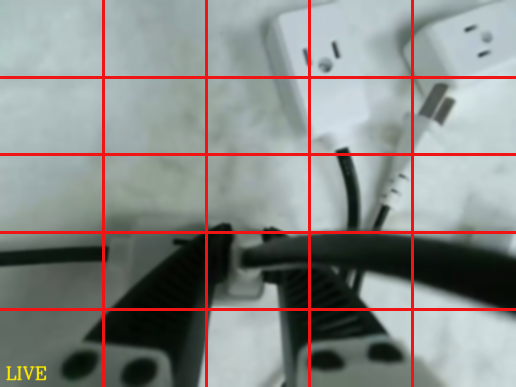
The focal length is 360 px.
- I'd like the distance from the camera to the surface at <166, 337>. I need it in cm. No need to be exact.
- 9 cm
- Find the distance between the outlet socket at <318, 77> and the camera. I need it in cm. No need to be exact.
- 15 cm
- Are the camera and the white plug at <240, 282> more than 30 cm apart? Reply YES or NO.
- NO
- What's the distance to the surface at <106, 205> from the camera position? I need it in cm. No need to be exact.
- 14 cm
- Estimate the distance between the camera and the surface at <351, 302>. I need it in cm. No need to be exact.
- 10 cm
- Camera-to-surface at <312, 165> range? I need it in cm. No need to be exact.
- 15 cm
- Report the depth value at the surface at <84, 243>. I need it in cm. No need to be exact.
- 14 cm
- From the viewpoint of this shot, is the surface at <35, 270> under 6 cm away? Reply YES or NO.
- NO
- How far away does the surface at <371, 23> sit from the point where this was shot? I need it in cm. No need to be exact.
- 16 cm
